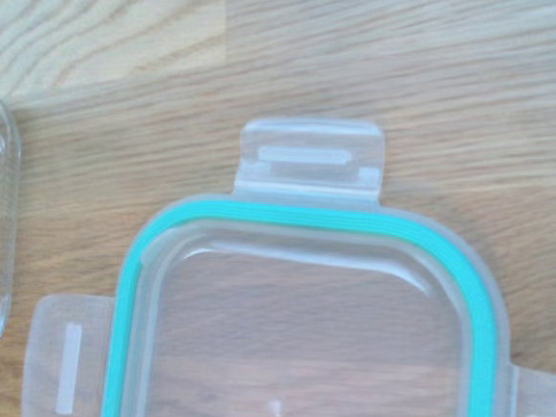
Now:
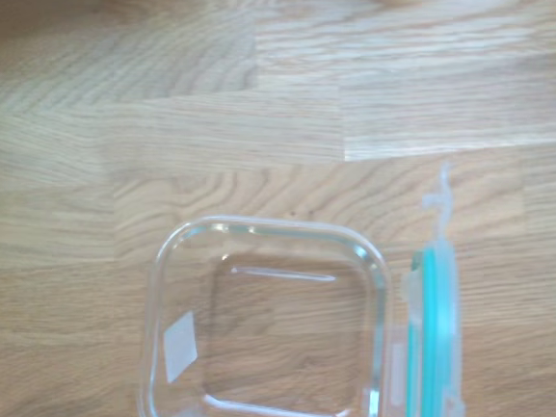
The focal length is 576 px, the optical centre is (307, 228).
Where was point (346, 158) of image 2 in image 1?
out of view
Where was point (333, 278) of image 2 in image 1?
out of view
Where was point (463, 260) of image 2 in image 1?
[140, 110]
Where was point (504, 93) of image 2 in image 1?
out of view
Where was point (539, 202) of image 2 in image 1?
[246, 11]
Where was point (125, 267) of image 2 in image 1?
out of view
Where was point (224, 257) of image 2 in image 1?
out of view
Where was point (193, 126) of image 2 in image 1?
out of view
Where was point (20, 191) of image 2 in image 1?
out of view
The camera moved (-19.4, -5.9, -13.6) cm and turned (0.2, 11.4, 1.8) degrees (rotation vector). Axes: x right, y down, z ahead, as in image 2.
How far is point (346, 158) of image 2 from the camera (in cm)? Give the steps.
In image 1: out of view, so can't triangulate
Estimated depth: about 34.9 cm
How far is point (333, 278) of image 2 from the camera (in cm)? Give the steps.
In image 1: out of view, so can't triangulate
Estimated depth: about 34.4 cm
